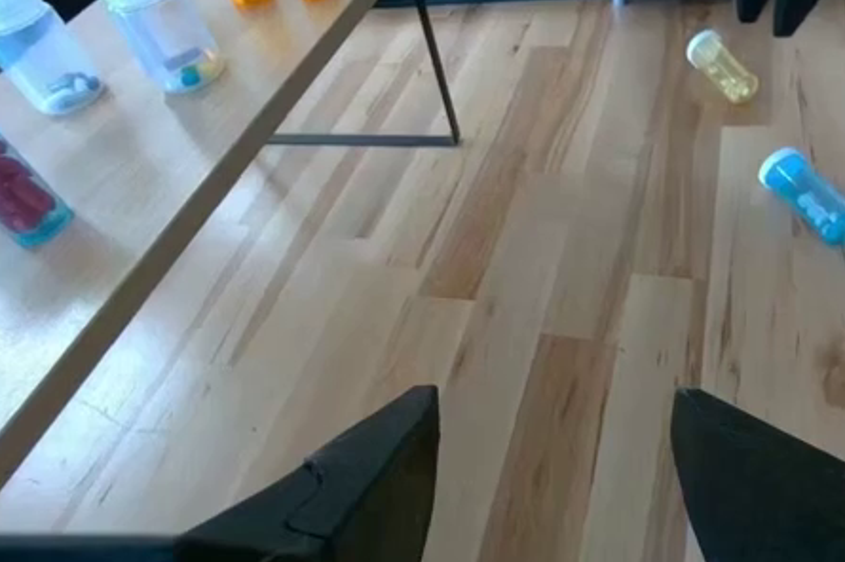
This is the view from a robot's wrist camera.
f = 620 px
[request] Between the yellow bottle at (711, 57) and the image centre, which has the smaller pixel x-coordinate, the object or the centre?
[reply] The centre
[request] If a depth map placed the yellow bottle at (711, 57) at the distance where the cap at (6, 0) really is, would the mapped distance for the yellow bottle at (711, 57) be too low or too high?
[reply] Too low
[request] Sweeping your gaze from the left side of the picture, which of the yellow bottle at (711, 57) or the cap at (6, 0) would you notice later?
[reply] The yellow bottle
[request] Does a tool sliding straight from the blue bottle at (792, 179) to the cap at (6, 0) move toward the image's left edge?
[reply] Yes
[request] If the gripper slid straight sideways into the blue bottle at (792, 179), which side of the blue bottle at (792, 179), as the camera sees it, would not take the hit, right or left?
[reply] Right
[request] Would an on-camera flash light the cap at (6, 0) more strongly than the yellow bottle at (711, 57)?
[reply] Yes
